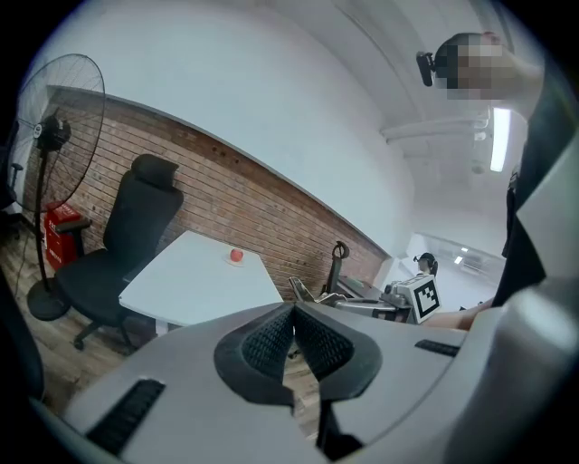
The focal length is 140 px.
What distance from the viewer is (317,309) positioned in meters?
0.095

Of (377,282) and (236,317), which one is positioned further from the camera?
(377,282)

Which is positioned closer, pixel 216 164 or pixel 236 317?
pixel 236 317

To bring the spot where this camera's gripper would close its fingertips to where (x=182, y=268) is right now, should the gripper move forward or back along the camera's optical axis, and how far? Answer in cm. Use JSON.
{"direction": "forward", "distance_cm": 37.6}

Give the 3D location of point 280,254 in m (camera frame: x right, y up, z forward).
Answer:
(-0.111, -0.204, 1.341)

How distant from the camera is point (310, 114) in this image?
97.7 cm

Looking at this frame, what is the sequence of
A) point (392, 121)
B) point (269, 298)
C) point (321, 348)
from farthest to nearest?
point (392, 121)
point (269, 298)
point (321, 348)

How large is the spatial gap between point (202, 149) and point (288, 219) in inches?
36.54

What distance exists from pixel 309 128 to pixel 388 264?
9.059 ft

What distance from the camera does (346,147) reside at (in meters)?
1.228

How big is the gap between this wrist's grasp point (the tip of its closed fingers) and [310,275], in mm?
1579

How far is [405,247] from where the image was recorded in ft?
7.385

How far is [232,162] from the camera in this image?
942 mm

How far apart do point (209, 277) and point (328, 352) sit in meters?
0.627

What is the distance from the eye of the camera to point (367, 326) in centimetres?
6.5

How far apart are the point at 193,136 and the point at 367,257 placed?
2.706 m

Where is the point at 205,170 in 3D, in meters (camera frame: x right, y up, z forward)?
(-0.645, 0.471, 0.872)

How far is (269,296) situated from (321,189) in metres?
0.993

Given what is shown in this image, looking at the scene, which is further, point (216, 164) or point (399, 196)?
point (399, 196)

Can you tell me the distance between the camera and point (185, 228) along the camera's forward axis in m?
0.893

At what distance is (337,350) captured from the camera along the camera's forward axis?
60 mm

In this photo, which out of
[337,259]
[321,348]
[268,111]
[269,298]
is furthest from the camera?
[337,259]

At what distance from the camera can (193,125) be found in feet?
2.147

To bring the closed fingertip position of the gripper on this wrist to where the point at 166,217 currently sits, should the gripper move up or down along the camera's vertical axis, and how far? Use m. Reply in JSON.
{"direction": "up", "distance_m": 0.158}

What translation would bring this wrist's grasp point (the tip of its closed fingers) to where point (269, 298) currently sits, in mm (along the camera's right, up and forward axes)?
(-118, -259, 505)

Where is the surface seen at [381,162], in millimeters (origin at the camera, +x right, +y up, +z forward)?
(1211, 965, 1543)

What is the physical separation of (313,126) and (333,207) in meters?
0.777
